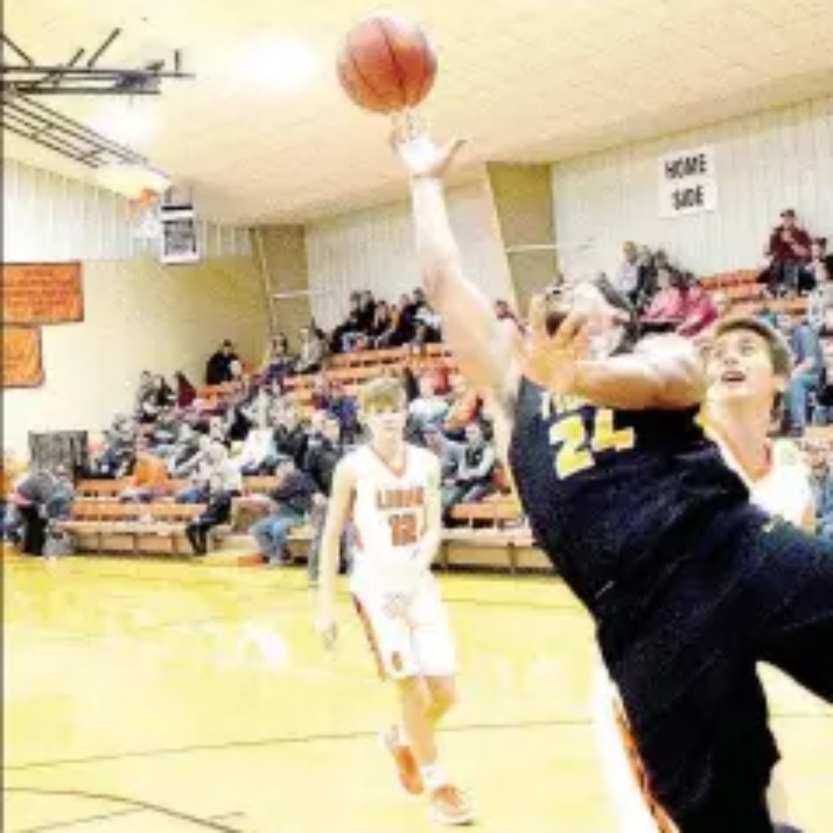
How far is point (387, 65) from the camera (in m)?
3.527
